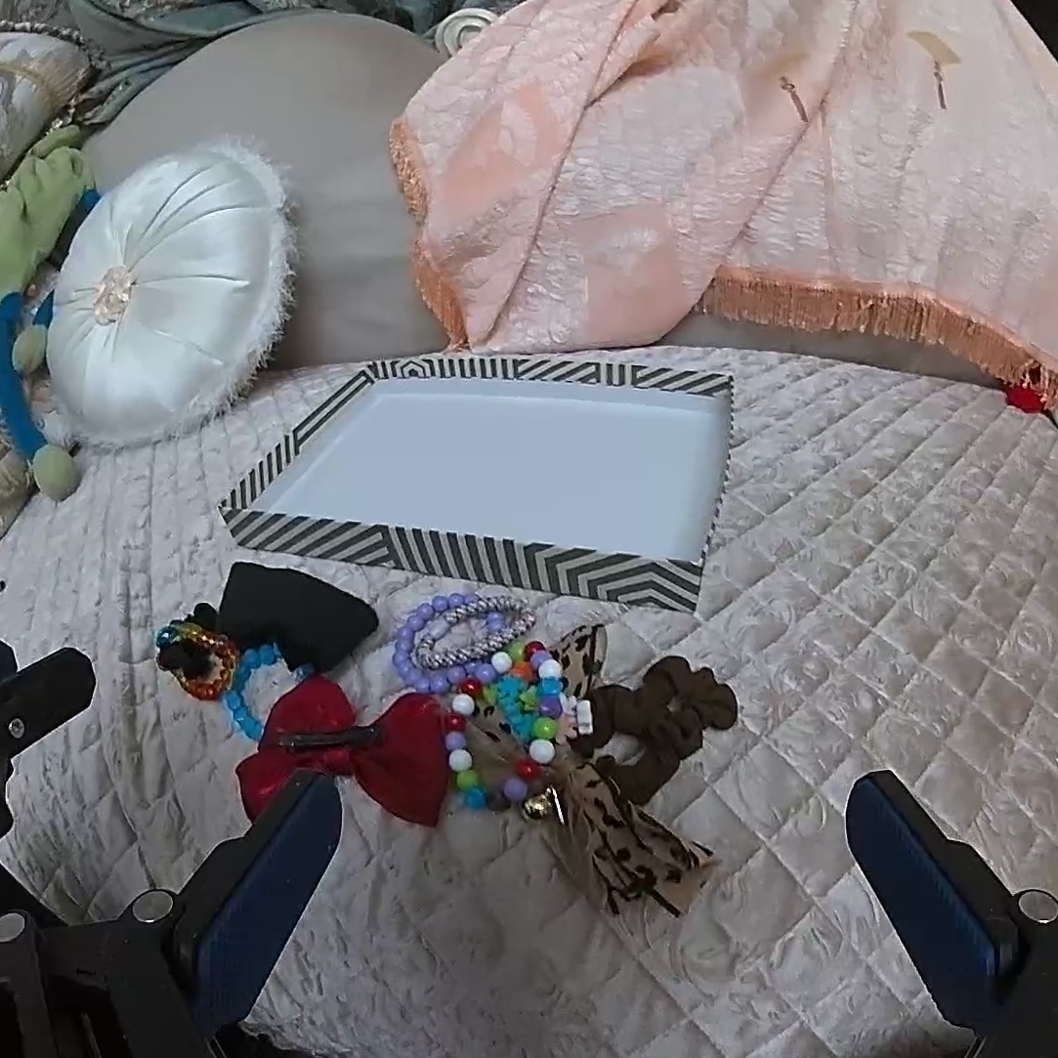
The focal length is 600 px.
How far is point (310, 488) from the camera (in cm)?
42.6
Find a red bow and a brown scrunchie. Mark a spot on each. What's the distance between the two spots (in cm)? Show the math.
Red bow: pixel (397, 760), depth ≈ 24.1 cm
Brown scrunchie: pixel (668, 712), depth ≈ 25.1 cm
Gap in the image plane ≈ 11.7 cm
Depth gap = 25.1 - 24.1 = 1.0 cm
Straight-line distance = sqrt(gap in the image plane^2 + depth gap^2) = sqrt(11.7^2 + 1.0^2) = 11.7 cm
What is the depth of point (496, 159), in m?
0.469
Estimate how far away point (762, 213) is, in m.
0.459
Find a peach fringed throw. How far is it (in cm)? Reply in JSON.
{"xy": [815, 130], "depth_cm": 40.6}
